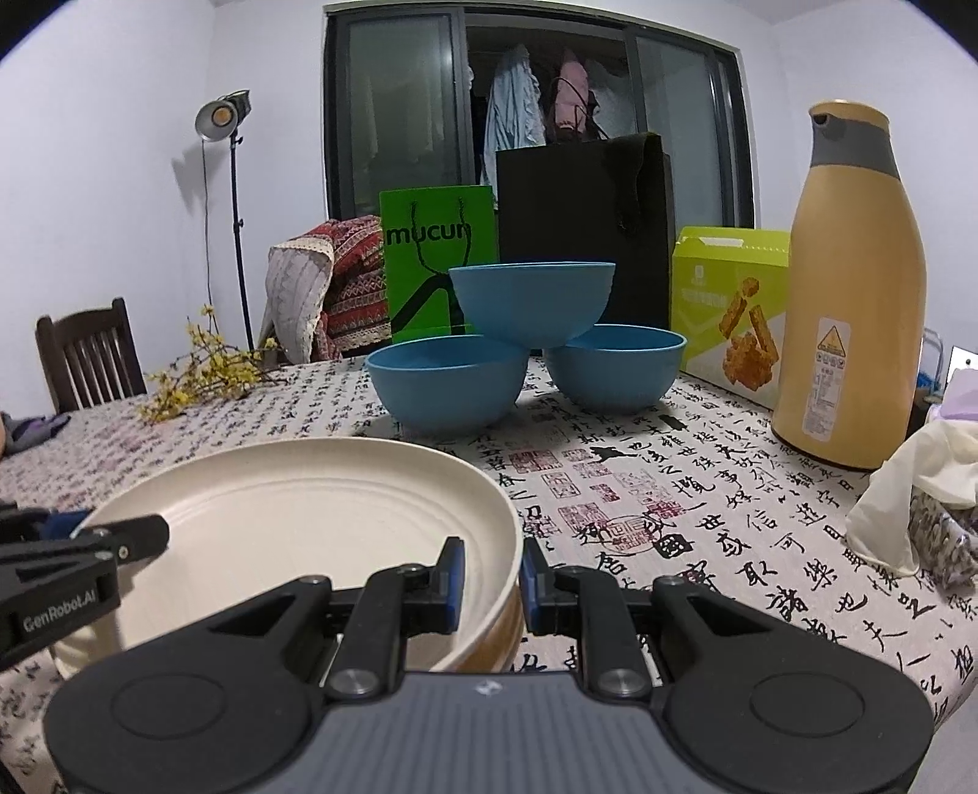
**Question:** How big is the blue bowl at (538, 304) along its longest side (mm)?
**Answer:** 126 mm.

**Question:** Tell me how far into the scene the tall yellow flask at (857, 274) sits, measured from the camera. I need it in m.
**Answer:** 0.249 m.

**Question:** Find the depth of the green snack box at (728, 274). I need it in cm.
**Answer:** 45.7 cm.

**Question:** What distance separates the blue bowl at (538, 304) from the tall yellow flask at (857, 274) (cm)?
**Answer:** 26.8 cm.

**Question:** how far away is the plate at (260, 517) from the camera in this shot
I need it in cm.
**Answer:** 19.6 cm.

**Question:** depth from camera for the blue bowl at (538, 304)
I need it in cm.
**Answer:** 35.0 cm.

